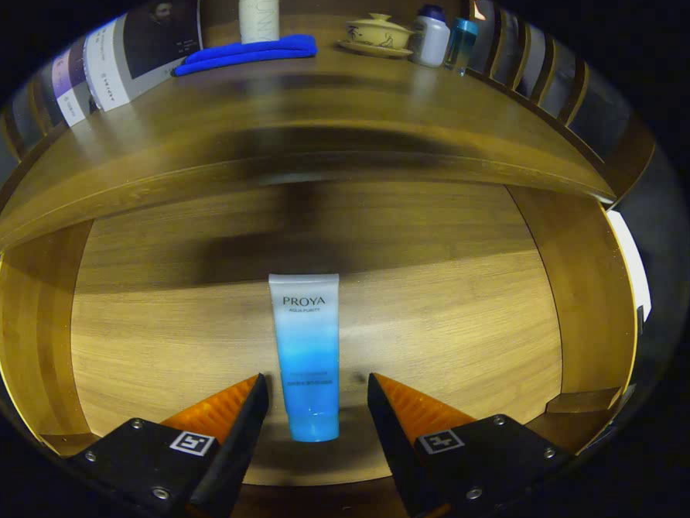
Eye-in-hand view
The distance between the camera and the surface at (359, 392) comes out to 149mm.
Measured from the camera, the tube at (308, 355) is 124mm away.
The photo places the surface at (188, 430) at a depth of 66mm.
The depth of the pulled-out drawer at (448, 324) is 176mm.
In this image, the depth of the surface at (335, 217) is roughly 197mm.
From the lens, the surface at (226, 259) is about 171mm away.
